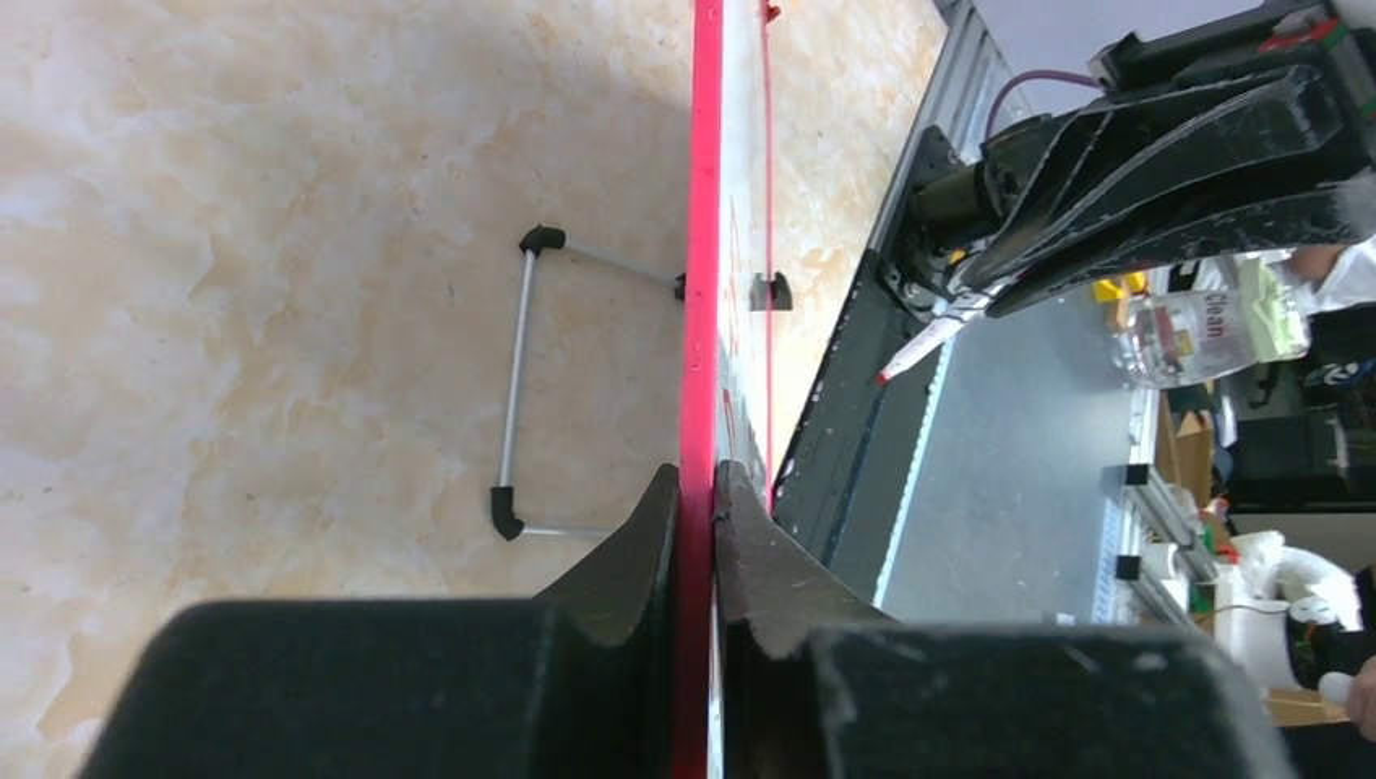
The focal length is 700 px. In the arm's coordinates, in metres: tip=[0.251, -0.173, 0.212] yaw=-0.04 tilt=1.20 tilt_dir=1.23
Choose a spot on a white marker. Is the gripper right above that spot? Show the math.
White marker: at (967, 307)
Spot straight below the gripper: (415, 514)
Offset right in the image: about 0.159 m
Offset up in the image: about 0.082 m
Image right, in the arm's axes = (cos(yaw), sin(yaw)) = (cos(-0.04), sin(-0.04)) = (0.999, -0.040)
Image up, in the arm's axes = (-sin(yaw), cos(yaw)) = (0.040, 0.999)
Move = offset right * image right + offset up * image up = 0.159 * (0.999, -0.040) + 0.082 * (0.040, 0.999) = (0.162, 0.076) m
New position = tip + move = (0.251, -0.173) + (0.162, 0.076) = (0.413, -0.097) m
Distance to move = sqrt(0.162^2 + 0.076^2) = 0.179 m
Lined up (within 0.02 m)? 0.179 >= 0.02, so no
